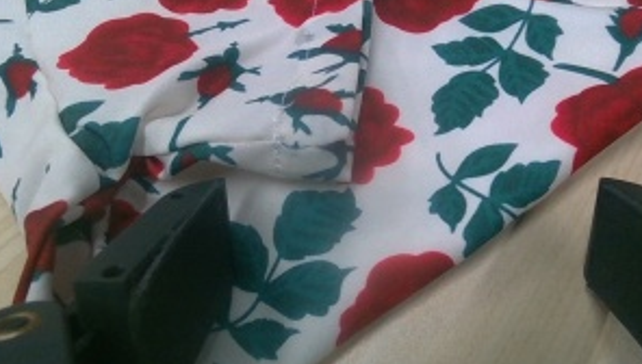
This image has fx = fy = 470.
Comparing how far the spot at (x=202, y=3) and the spot at (x=604, y=98) are from the camera, the farther is the spot at (x=202, y=3).
In the depth comparison of the spot at (x=471, y=347) and the spot at (x=521, y=7), the closer one is the spot at (x=471, y=347).
The Euclidean distance from the spot at (x=604, y=98) to the spot at (x=96, y=85) measures 117 millimetres.
The spot at (x=96, y=85) is at a depth of 112 millimetres.
Of the spot at (x=285, y=241) and the spot at (x=454, y=68), the one with the larger depth is the spot at (x=454, y=68).
